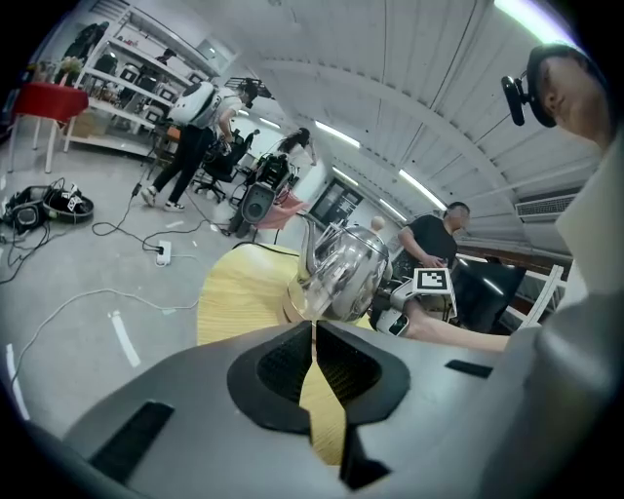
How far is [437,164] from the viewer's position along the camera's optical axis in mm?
1976

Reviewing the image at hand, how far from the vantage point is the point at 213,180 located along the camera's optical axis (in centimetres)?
210.0

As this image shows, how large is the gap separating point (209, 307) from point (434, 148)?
3167 mm

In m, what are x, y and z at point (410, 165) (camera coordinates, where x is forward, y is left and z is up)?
(2.618, -2.132, 1.824)

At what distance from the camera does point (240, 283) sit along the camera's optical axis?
26.6 centimetres

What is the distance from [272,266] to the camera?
391mm

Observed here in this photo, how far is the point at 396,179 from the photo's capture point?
3.564 meters

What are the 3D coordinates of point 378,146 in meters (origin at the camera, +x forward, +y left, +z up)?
(2.875, -1.530, 2.387)

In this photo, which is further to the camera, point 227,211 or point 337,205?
point 337,205

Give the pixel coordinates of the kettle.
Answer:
[352, 274]

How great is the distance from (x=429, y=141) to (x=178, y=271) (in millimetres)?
3526

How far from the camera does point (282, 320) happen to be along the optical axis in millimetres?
249

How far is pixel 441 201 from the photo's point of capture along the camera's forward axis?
7.347 ft

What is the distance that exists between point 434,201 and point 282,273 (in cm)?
333.2

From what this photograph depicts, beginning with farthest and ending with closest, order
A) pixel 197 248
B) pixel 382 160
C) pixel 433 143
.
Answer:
pixel 382 160 → pixel 433 143 → pixel 197 248

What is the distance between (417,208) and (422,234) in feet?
12.930

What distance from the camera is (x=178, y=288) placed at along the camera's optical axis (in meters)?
0.748

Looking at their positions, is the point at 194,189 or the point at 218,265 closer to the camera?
the point at 218,265
